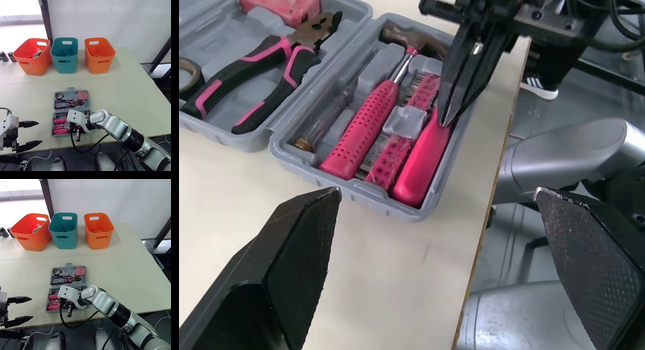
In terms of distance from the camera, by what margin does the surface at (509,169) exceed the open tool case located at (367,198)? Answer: Roughly 27.4 centimeters.
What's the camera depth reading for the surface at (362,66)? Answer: Roughly 25.9 centimeters.
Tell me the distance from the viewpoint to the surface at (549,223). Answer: Roughly 9.4 centimeters.
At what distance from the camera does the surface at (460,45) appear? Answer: Roughly 19.9 centimeters.
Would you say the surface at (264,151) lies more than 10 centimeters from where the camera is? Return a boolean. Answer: True
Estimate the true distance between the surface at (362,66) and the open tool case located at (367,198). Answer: Roughly 13.8 centimeters.
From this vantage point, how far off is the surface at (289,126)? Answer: Roughly 20.1 centimeters.
